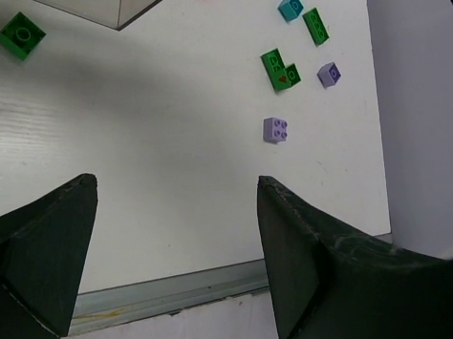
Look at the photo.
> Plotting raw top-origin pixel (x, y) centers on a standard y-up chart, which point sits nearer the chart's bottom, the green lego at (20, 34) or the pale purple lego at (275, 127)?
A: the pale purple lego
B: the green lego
B: the green lego
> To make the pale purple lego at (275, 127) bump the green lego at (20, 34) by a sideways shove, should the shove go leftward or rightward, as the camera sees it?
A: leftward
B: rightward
A: leftward
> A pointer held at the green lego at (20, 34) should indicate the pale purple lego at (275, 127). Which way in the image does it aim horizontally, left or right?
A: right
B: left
A: right
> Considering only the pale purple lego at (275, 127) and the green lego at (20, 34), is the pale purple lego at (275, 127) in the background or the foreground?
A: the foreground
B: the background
B: the background
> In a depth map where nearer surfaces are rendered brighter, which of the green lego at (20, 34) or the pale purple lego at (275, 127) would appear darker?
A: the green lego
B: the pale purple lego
B: the pale purple lego
